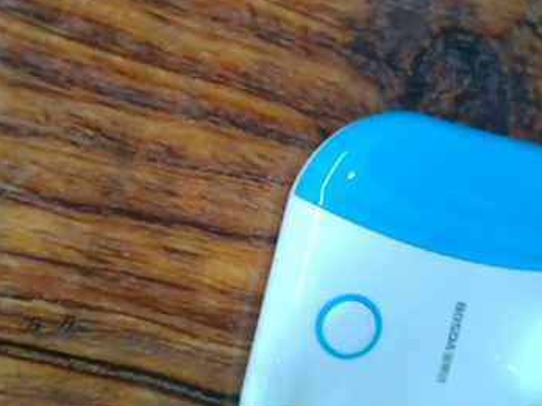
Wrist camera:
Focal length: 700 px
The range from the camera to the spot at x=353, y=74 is 290mm.
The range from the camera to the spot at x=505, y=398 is 297mm.
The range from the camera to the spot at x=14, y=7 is 245mm.
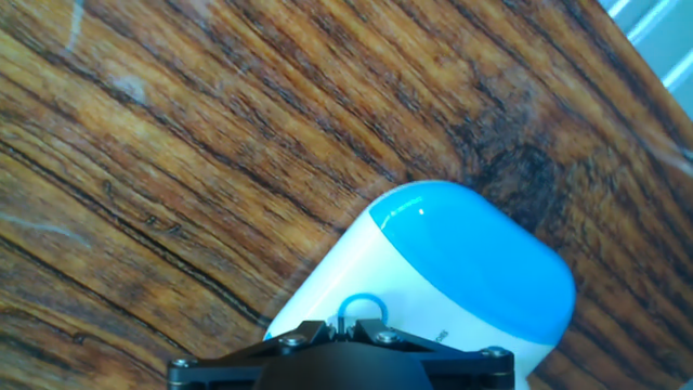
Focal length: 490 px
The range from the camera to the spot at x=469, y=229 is 257mm.
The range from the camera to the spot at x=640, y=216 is 305mm.
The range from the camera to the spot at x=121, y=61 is 217mm.
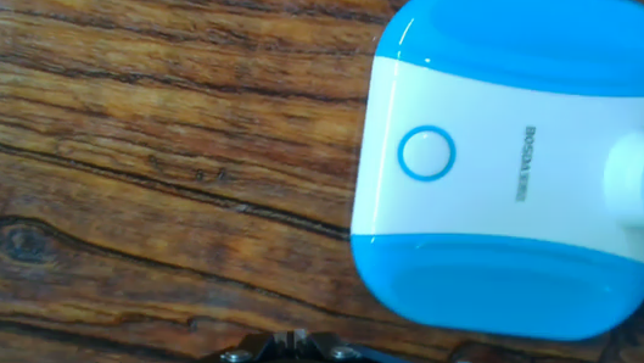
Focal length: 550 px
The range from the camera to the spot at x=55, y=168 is 293mm.
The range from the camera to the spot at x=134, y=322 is 301mm.
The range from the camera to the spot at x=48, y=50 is 288mm.
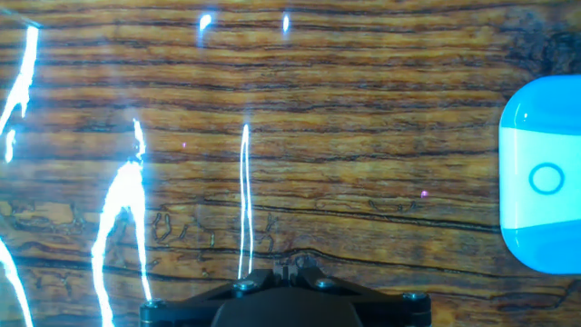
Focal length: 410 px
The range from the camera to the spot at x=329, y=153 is 371mm.
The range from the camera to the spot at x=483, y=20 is 363mm.
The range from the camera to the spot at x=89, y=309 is 381mm.
